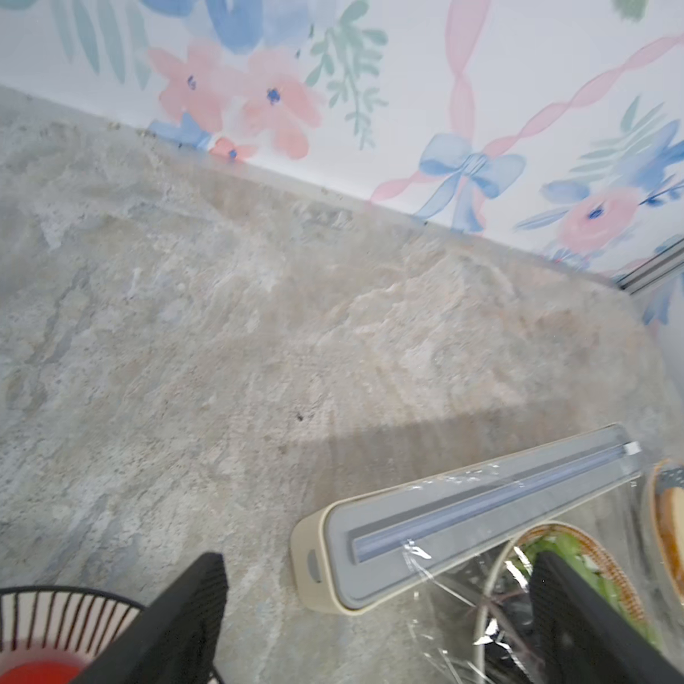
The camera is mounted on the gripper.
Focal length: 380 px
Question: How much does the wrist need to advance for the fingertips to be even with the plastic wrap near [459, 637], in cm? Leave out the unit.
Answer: 9.6

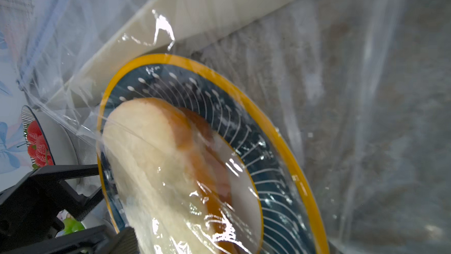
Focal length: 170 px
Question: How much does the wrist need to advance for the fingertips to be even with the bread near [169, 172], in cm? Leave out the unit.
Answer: 2.1

